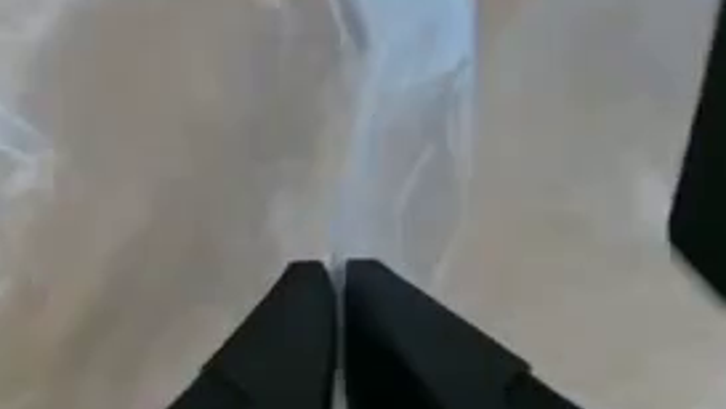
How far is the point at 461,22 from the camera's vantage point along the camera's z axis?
0.495 ft

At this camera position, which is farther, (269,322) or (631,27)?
(631,27)

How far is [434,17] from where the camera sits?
0.150 m

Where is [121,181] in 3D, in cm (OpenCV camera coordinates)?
(-4.0, -0.4, 13.7)

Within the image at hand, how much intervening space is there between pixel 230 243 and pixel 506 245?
0.154 ft

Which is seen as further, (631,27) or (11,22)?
(631,27)

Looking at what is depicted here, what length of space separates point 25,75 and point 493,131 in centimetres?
7.9

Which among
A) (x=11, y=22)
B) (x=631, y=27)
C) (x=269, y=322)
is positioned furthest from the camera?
(x=631, y=27)

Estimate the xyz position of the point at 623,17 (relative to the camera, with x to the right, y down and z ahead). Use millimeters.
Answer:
(45, -33, 157)

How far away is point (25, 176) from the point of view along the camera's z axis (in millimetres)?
134

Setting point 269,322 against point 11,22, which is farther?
point 11,22

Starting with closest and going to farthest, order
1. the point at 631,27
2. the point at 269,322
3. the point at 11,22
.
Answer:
the point at 269,322, the point at 11,22, the point at 631,27

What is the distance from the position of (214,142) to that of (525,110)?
54 mm

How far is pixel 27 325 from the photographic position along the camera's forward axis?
13.3 centimetres

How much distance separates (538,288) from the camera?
15.3 cm

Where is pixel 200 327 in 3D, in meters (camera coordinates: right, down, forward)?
(-0.027, 0.020, 0.140)

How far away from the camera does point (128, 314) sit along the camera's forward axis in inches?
5.40

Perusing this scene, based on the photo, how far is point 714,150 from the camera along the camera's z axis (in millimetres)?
90

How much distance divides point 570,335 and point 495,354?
7.7cm

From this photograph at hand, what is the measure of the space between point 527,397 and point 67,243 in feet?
0.287

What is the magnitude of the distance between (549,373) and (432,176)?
3.9 cm

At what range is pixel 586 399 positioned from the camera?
6.10 inches

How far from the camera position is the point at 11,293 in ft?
0.436
